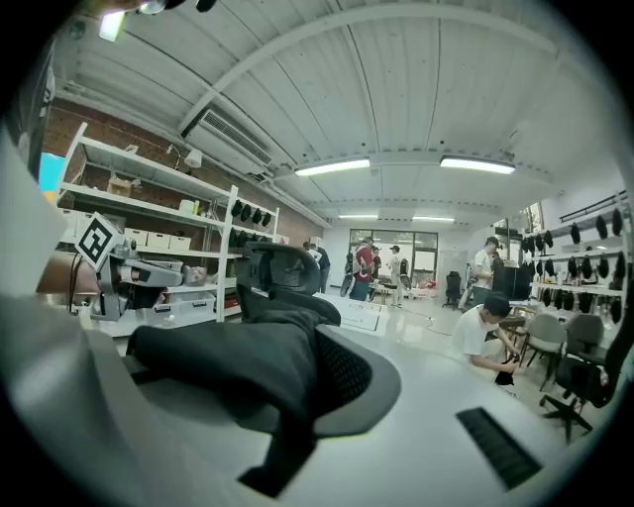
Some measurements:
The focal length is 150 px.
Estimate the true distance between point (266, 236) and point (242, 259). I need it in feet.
2.3 feet
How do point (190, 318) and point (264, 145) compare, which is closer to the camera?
point (190, 318)
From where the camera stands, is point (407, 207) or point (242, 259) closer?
point (242, 259)
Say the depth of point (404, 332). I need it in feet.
7.6 feet
